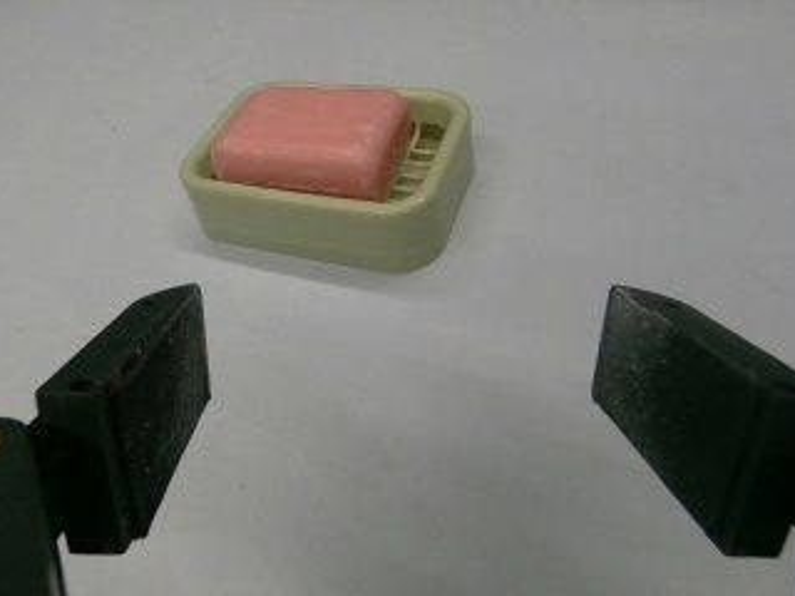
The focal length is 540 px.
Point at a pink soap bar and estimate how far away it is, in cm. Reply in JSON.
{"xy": [316, 140], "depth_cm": 22.0}
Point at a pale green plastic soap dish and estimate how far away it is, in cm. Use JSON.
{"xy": [381, 237], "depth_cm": 21.4}
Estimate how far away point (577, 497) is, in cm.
16.2
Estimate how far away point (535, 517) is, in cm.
16.0
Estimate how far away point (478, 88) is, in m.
0.302
